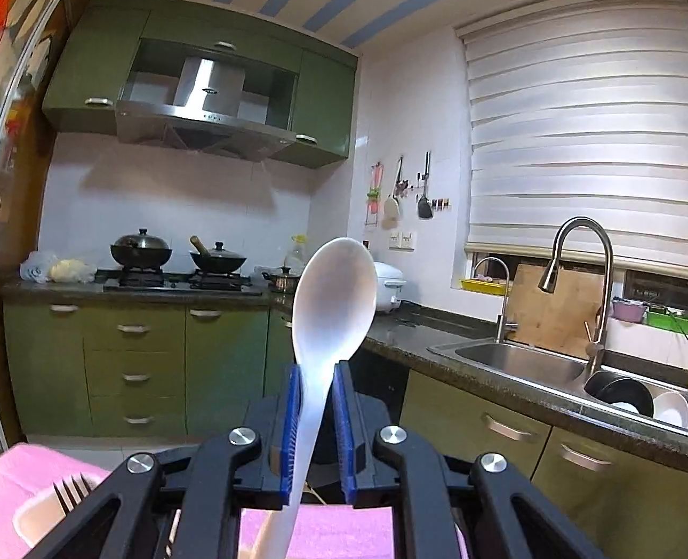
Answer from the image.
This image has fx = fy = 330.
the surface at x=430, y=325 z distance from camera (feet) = 4
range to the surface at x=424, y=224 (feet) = 5
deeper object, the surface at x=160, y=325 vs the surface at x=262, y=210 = surface at x=262, y=210
